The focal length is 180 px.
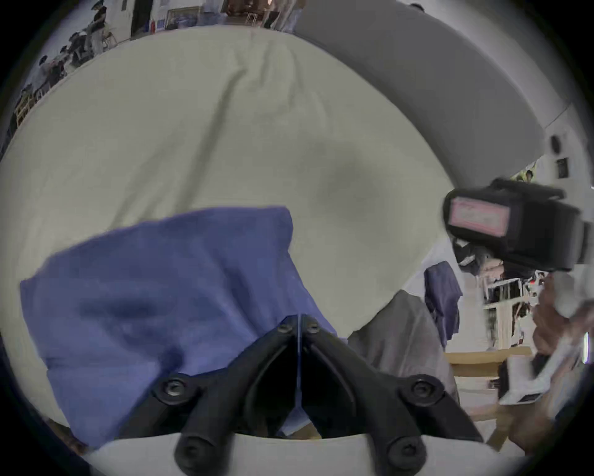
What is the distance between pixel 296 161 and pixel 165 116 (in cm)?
18.7

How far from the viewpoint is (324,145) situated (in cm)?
23.1

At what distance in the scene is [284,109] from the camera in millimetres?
227

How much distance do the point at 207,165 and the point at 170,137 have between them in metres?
0.067

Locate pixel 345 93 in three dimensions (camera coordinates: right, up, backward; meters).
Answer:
(0.131, 0.395, -0.361)

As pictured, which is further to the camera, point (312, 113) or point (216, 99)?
point (312, 113)

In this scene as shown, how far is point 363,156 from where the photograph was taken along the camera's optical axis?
0.869 ft

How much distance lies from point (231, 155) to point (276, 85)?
216mm

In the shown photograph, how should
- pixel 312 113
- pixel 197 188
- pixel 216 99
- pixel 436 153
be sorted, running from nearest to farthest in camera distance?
pixel 197 188
pixel 216 99
pixel 312 113
pixel 436 153

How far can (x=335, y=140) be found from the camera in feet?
0.807

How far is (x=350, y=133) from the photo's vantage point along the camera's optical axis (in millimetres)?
275

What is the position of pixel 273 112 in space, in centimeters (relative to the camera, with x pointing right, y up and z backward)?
(-3.5, 18.5, -21.5)

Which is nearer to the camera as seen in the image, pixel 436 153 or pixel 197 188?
pixel 197 188

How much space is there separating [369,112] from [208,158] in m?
0.437

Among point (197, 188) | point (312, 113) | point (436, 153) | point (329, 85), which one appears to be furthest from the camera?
point (436, 153)

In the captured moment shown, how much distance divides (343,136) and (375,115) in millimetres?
237

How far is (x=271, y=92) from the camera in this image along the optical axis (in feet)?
0.767

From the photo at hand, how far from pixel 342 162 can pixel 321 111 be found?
0.128 metres

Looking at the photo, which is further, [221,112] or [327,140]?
[327,140]

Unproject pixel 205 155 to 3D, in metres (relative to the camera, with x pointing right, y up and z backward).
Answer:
(-0.095, 0.086, -0.153)

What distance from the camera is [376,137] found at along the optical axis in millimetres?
317

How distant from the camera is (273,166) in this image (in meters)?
0.182

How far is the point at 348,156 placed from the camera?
0.245 metres
